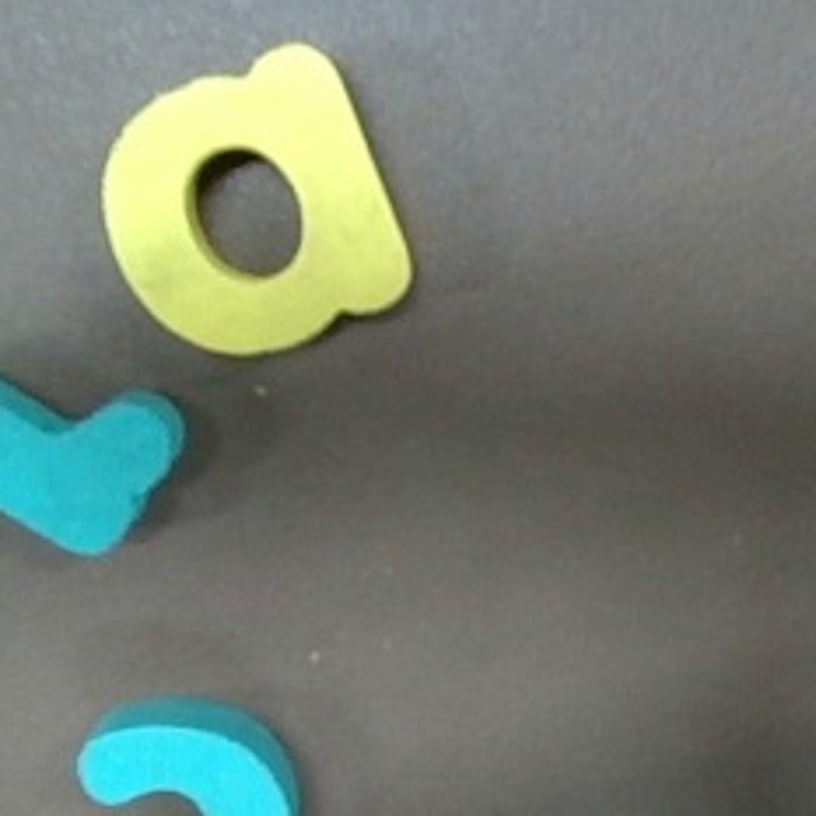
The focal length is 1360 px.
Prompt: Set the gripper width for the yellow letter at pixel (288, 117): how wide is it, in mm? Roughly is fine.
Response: 25

